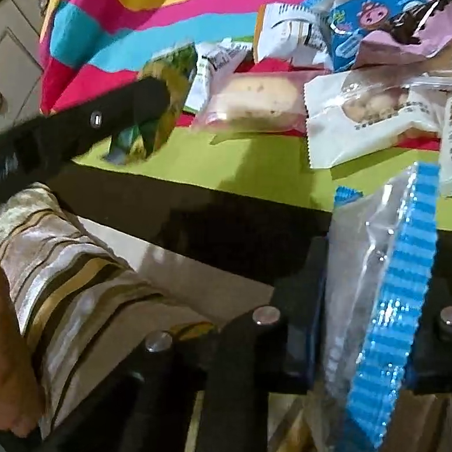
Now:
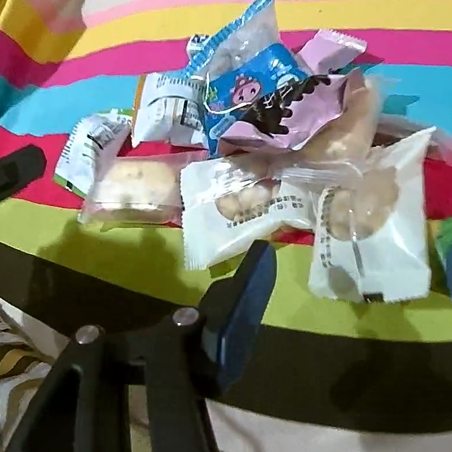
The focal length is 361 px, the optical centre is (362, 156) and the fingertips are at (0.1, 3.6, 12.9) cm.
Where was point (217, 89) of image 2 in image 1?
[344, 12]
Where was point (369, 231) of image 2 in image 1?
out of view
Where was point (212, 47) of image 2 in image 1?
out of view
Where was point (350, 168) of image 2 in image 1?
out of view
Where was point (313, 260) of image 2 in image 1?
[441, 157]
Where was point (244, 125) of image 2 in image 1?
[381, 33]
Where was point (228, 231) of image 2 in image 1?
[356, 133]
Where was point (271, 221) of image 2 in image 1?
[400, 122]
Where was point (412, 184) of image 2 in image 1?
out of view
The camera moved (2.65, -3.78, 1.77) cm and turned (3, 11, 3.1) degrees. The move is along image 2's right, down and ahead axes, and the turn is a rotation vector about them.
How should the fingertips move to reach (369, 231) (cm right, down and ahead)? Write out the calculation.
In image 1: out of view, so can't triangulate
Estimated depth ≈ 13.9 cm
Right of the camera = (x - centre x) * depth / focal length = (369 - 362) * 13.9 / 361 = 0.3 cm
Down from the camera = (y - centre y) * depth / focal length = (231 - 156) * 13.9 / 361 = 2.9 cm
Offset = (right, down, depth) - fingertips = (0.3, 2.9, 13.9) - (0.1, 3.6, 12.9) = (0.2, -0.7, 1.0) cm
Would closing now pinch that exact spot? maybe
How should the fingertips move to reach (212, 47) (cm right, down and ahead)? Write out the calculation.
In image 1: out of view, so can't triangulate
Estimated depth ≈ 21.8 cm
Right of the camera ≈ -10.1 cm
Down from the camera ≈ -7.3 cm
Offset = (right, down, depth) - fingertips = (-10.1, -7.3, 21.8) - (0.1, 3.6, 12.9) = (-10.2, -10.9, 8.9) cm
Would closing now pinch that exact spot? no
